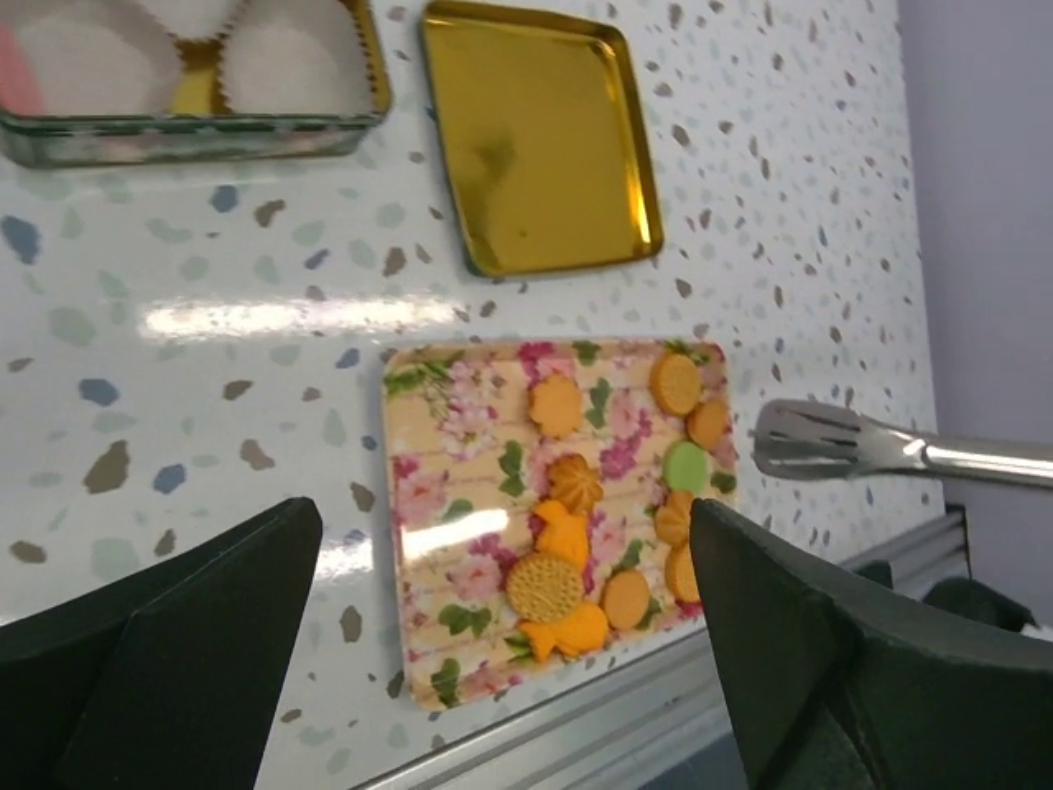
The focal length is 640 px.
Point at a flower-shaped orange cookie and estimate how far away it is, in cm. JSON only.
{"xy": [553, 395], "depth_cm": 42.4}
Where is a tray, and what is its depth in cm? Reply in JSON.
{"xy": [550, 173], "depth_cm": 45.0}
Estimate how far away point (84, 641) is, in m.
0.070
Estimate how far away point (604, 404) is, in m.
0.465
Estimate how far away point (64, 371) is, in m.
0.289
